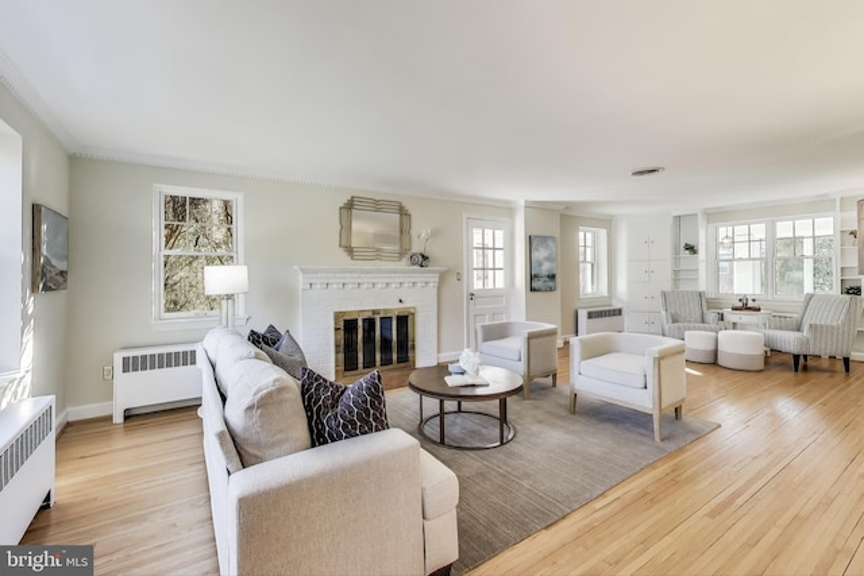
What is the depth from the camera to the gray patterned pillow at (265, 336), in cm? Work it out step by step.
Edge pixels: (248, 334), (282, 336)
True size parallel to the image plane ≈ 26.9 cm
Apparent size = √((282 - 248)² + (336 - 334)²) = 34 px
Focal length ≈ 400 px
Distance from the camera = focal length × true size / apparent size = 400 × 26.9 / 34 = 316.5 cm
